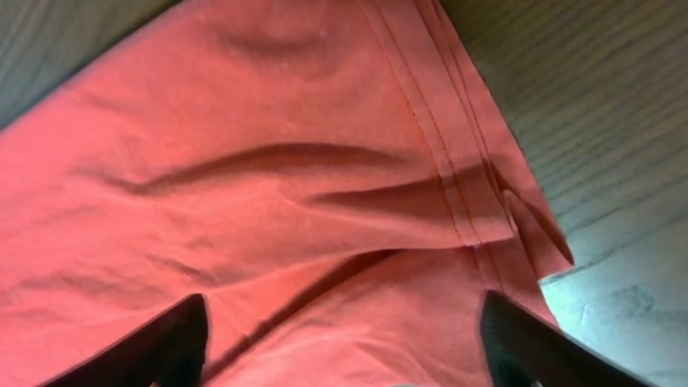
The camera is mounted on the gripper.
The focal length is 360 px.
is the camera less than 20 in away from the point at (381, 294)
Yep
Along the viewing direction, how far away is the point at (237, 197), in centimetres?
The depth is 18.3 cm.
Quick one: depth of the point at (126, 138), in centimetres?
I'd say 19.0 cm.
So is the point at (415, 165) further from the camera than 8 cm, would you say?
Yep
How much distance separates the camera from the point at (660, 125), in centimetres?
About 13.0 cm from the camera.
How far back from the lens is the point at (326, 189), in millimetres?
The camera is 168 mm from the point at (326, 189).
